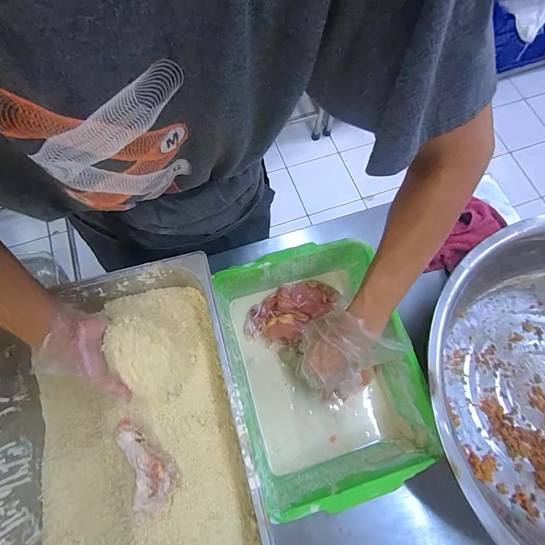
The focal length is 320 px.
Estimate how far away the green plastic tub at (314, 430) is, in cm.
52.8
